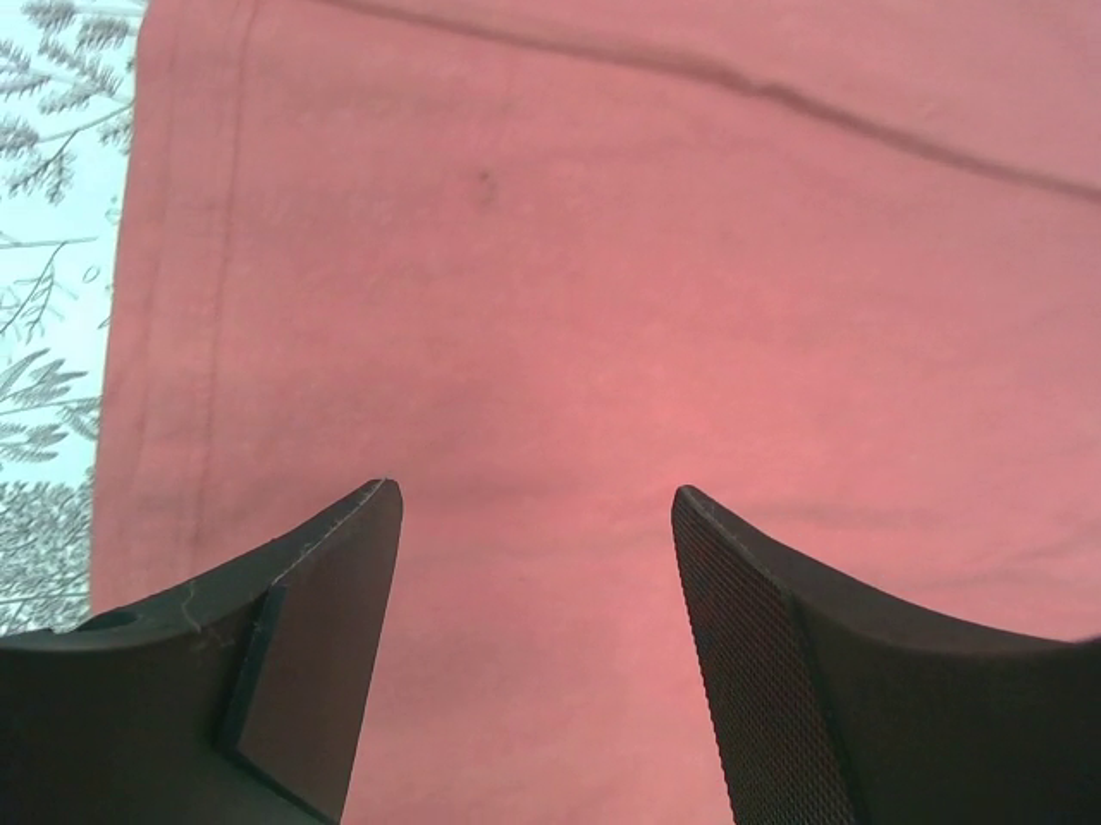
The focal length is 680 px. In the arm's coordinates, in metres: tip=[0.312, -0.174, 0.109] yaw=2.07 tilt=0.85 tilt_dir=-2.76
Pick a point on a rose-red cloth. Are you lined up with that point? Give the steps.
Rose-red cloth: at (544, 265)
Spot straight below the gripper: (500, 460)
Error right in the image ≈ 0.015 m
Error up in the image ≈ 0.067 m
Image right, in the arm's axes = (cos(yaw), sin(yaw)) = (cos(2.07), sin(2.07)) = (-0.479, 0.878)
Image up, in the arm's axes = (-sin(yaw), cos(yaw)) = (-0.878, -0.479)
Move = error right · image right + error up · image up = 0.015 · (-0.479, 0.878) + 0.067 · (-0.878, -0.479) = (-0.066, -0.019) m
Goal = tip + move = (0.312, -0.174) + (-0.066, -0.019) = (0.246, -0.193) m
Length of the move = √((-0.066)² + (-0.019)²) = 0.069 m
Lined up (within 0.02 m)? 0.069 ≥ 0.02, so no
